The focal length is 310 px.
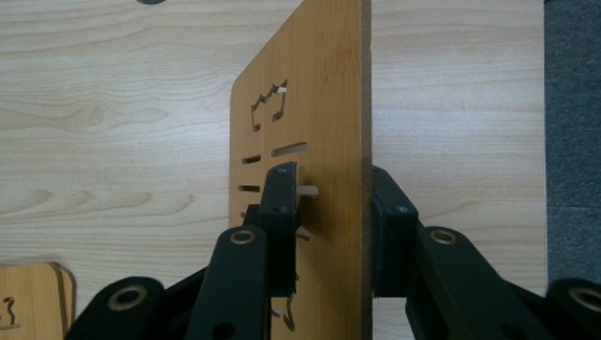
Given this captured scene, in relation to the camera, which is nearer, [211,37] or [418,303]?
[418,303]

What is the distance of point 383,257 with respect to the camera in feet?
0.244

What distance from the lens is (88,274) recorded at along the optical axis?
222 mm

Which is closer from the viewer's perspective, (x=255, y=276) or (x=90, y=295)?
(x=255, y=276)

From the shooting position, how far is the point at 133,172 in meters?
0.218

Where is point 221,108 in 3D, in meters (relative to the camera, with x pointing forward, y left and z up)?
(0.209, 0.052, 0.042)

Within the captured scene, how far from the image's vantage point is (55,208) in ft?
0.750

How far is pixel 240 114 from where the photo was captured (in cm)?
18.7

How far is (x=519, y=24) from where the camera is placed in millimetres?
179

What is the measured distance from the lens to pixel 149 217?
0.215m

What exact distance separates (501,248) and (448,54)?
119mm

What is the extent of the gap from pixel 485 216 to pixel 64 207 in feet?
0.945

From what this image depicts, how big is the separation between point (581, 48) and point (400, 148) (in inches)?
34.50

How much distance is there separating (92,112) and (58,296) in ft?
0.440

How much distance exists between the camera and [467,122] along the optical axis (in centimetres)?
18.2

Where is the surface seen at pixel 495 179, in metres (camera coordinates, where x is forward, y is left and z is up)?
(0.178, -0.115, -0.005)

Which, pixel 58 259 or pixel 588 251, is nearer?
pixel 58 259

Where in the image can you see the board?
[319,106]
